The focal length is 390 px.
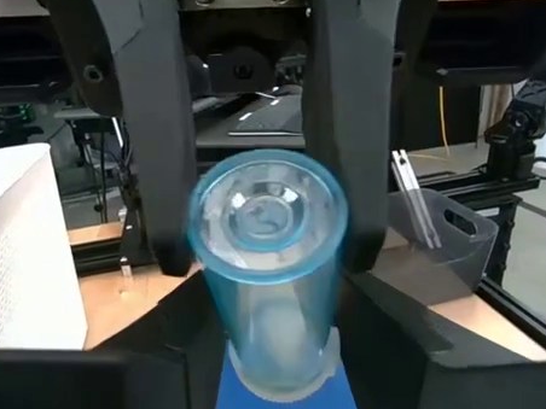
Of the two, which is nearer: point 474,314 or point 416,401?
point 416,401

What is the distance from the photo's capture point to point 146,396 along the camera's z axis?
40 mm

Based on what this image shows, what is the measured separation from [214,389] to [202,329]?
2.3 centimetres

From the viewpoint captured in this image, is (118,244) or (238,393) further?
(118,244)

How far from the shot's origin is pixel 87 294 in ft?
1.624

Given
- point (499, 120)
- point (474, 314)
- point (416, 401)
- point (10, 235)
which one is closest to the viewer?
point (416, 401)

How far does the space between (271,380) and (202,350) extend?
0.033 metres

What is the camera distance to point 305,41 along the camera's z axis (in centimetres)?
10.8

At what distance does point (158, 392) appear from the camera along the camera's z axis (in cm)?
4.4

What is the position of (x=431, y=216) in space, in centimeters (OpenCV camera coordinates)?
(21.8, 1.7, 56.1)

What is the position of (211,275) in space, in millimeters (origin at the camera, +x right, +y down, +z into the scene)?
(-12, 13, 72)

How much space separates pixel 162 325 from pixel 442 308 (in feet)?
1.472

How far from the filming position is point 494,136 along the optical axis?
0.699m

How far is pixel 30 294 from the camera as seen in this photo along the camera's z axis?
0.278 m

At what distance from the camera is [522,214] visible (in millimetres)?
2584

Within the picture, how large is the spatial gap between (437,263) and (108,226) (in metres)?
0.512

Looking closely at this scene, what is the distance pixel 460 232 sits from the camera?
0.506m

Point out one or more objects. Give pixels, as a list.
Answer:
- clear blue tube (265, 263)
